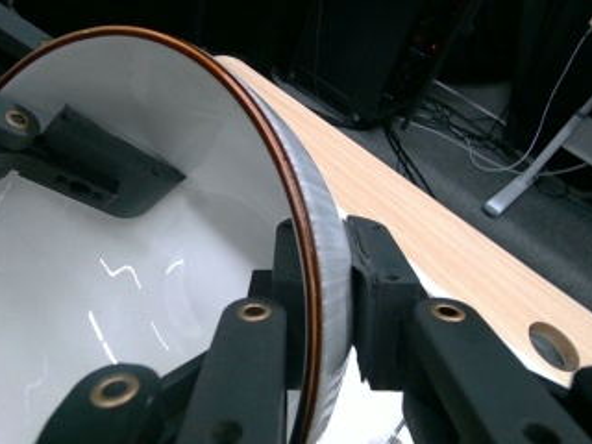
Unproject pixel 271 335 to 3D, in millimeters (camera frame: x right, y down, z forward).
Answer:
(-4, 18, 63)

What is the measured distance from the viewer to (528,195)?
183.9 cm

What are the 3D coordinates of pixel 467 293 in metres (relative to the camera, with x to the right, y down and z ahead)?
(0.166, 0.069, 0.390)

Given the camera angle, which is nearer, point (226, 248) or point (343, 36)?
point (226, 248)

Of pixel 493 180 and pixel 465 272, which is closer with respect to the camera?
pixel 465 272

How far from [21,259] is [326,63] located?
5.444 ft

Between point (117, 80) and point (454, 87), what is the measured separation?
222.9 cm

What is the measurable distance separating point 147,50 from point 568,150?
77.61 inches

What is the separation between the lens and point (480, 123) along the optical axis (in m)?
2.088

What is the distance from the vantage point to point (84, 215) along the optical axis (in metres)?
0.162

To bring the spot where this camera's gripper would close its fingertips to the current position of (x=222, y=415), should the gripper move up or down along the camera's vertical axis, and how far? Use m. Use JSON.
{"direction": "down", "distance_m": 0.017}

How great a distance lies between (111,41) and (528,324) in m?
0.419

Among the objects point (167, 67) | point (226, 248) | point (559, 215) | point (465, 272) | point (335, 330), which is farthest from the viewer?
point (559, 215)

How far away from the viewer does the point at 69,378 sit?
0.149m

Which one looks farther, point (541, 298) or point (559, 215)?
point (559, 215)

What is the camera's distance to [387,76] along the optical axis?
159.2 cm

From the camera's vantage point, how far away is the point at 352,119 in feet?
5.821

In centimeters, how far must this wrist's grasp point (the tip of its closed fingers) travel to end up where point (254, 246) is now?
4.6

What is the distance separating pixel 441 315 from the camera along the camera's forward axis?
0.069 metres

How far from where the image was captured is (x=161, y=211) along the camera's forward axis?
16.6 centimetres

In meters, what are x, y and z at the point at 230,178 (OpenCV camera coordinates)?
(-0.023, -0.015, 0.141)

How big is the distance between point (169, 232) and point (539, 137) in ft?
6.774

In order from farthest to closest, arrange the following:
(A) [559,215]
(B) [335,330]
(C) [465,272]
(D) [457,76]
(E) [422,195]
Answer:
(D) [457,76], (A) [559,215], (E) [422,195], (C) [465,272], (B) [335,330]

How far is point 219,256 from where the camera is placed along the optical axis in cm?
16.0

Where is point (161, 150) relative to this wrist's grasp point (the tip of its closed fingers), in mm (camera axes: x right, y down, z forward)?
(-55, -32, 29)

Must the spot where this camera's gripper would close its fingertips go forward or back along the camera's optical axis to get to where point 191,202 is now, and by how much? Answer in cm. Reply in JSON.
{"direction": "forward", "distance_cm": 5.0}

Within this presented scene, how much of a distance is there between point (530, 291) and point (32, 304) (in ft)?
1.440
